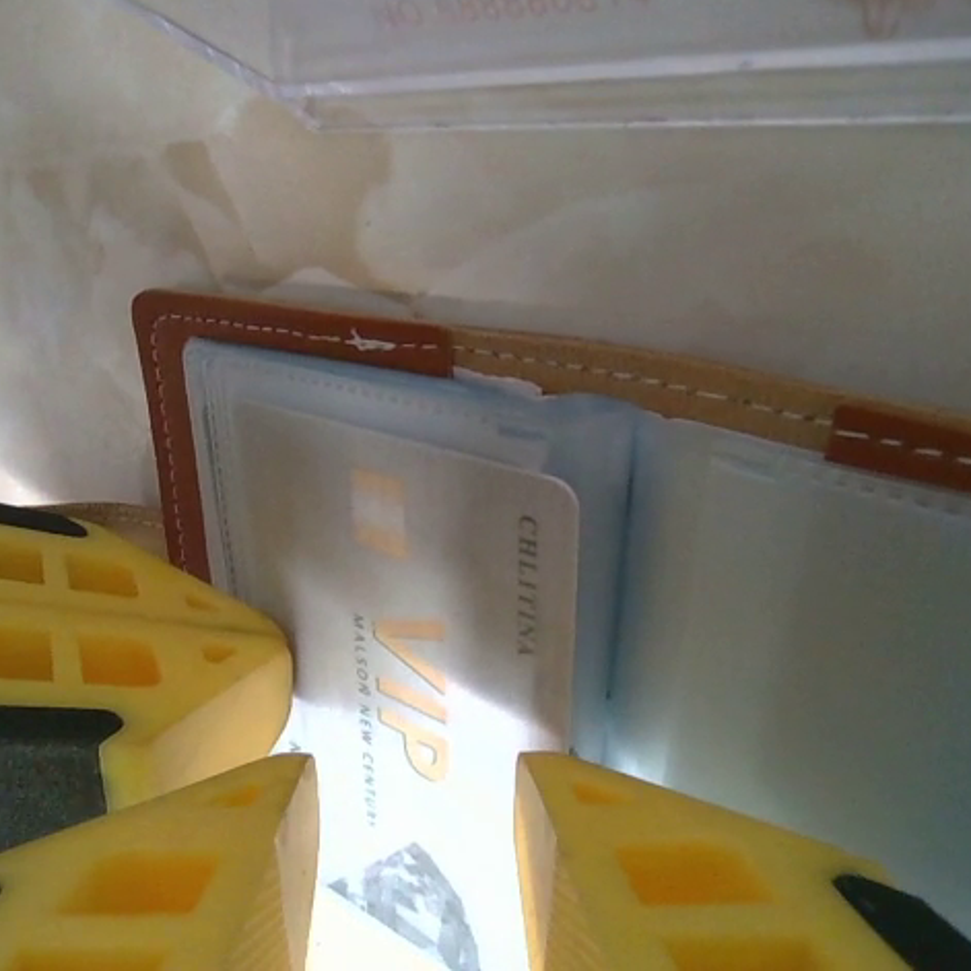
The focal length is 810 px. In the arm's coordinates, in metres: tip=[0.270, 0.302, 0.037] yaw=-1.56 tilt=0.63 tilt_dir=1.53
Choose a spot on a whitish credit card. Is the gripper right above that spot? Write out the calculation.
Whitish credit card: at (442, 580)
Where the gripper would land: (471, 735)
Gap right in the picture ~ -0.005 m
Gap up in the picture ~ 0.021 m
Picture right, in the arm's axes = (cos(yaw), sin(yaw)) = (cos(-1.56), sin(-1.56)) = (0.011, -1.000)
Picture up, in the arm's axes = (-sin(yaw), cos(yaw)) = (1.000, 0.011)
Move = gap right * picture right + gap up * picture up = -0.005 * (0.011, -1.000) + 0.021 * (1.000, 0.011) = (0.021, 0.005) m
New position = tip + move = (0.270, 0.302) + (0.021, 0.005) = (0.291, 0.307) m
Length of the move = sqrt(0.021**2 + 0.005**2) = 0.022 m
Lined up (within 0.02 m)? 0.022 >= 0.02, so no
